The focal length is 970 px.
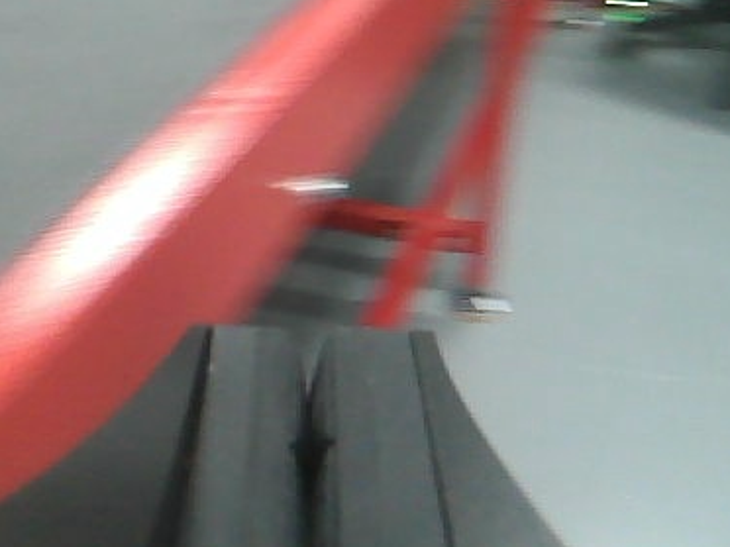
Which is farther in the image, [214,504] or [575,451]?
[575,451]

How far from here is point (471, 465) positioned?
0.10 metres

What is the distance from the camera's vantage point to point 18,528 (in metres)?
0.08

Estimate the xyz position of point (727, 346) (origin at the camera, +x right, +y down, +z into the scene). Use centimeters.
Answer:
(56.2, 11.0, 158.9)

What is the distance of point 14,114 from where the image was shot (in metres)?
0.43

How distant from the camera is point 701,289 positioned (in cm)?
170.2

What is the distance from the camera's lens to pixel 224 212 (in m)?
0.42

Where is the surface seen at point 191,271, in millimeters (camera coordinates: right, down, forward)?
(-71, -1, 392)

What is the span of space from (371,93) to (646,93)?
70.01 inches

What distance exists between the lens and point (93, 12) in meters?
0.54

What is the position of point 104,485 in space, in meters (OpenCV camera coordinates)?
(-0.023, 0.018, 0.085)

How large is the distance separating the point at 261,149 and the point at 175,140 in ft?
0.17

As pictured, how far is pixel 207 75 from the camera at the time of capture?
47.4 cm

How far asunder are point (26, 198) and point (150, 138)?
67mm

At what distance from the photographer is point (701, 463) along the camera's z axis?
4.558 feet

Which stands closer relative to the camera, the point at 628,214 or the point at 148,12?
the point at 148,12

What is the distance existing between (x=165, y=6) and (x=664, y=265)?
1362 millimetres

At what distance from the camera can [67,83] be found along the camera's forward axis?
0.46 meters

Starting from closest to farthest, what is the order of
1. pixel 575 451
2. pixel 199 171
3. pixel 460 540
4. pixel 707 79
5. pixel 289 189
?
1. pixel 460 540
2. pixel 199 171
3. pixel 289 189
4. pixel 575 451
5. pixel 707 79

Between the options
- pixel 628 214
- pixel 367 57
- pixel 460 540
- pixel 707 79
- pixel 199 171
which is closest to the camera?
pixel 460 540

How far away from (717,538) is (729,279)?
0.57m

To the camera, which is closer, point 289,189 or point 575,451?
point 289,189
